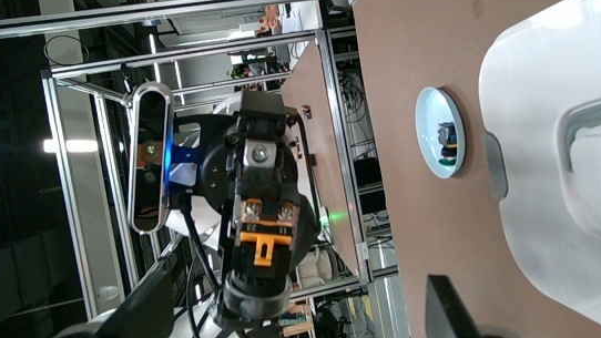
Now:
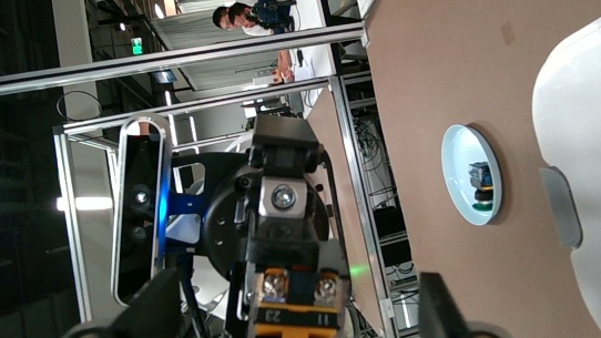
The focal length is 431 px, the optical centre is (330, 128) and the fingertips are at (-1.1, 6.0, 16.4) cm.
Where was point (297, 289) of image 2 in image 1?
[267, 212]
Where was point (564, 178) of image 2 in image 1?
[498, 143]
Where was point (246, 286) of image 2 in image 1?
[234, 215]
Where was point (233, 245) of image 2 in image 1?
[224, 187]
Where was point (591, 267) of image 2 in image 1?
[512, 214]
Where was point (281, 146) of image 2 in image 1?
[259, 117]
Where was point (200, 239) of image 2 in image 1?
[196, 183]
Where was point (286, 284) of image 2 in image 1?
[260, 208]
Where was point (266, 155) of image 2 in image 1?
[249, 123]
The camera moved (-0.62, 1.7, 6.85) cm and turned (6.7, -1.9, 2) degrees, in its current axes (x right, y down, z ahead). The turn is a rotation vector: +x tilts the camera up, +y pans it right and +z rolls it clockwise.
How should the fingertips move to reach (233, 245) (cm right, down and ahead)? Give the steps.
Match in image 1: (224, 187)
Lens distortion: small
With the camera's turn undone = (224, 187) rotated by (-6.7, 1.9, -2) degrees = (240, 242)
Disparity in x = 240 - 233 = 7 px, too small to triangulate
Depth ≈ 29.4 cm
Right of the camera = (x - centre x) · depth / focal length = (233 - 330) · 29.4 / 431 = -6.6 cm
Down from the camera = (y - centre y) · depth / focal length = (245 - 128) · 29.4 / 431 = 8.0 cm
Offset = (right, down, depth) - fingertips = (-6.6, 8.0, 29.4) - (-1.1, 6.0, 16.4) = (-5.5, 2.0, 13.0) cm
Between the fingers? no
